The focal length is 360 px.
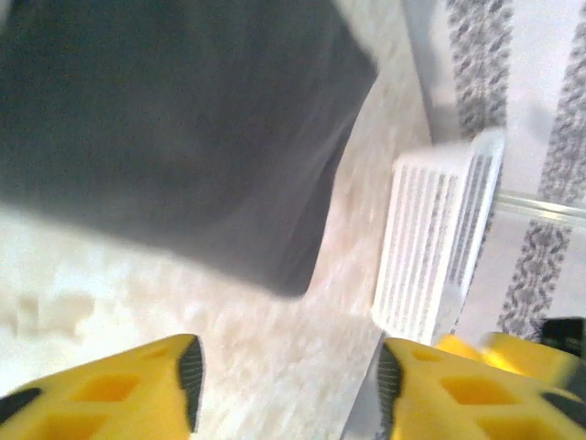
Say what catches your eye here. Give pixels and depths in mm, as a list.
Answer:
- t-shirt [175, 128]: 216 mm
- basket [439, 248]: 462 mm

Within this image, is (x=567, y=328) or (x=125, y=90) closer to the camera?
(x=125, y=90)

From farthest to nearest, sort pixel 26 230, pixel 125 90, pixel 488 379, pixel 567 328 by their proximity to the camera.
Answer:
pixel 567 328
pixel 125 90
pixel 26 230
pixel 488 379

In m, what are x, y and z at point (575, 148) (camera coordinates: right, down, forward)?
(0.448, -0.116, 0.553)

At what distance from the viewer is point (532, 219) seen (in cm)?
73.2

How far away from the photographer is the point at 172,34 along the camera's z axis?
0.199 metres

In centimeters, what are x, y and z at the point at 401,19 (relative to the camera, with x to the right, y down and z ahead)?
(13.5, -23.9, 42.0)

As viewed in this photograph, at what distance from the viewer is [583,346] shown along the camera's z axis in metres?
0.254

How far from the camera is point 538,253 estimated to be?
70.0cm

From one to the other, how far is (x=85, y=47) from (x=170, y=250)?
0.405ft

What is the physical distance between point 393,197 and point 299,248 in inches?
8.46

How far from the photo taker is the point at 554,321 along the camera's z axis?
0.281 metres

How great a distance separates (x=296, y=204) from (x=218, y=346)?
0.467ft

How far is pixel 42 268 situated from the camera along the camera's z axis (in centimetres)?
17.6

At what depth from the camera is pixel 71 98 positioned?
0.549 ft

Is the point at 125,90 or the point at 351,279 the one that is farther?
the point at 351,279

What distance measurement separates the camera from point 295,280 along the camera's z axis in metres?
0.373

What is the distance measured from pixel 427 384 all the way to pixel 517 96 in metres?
0.578
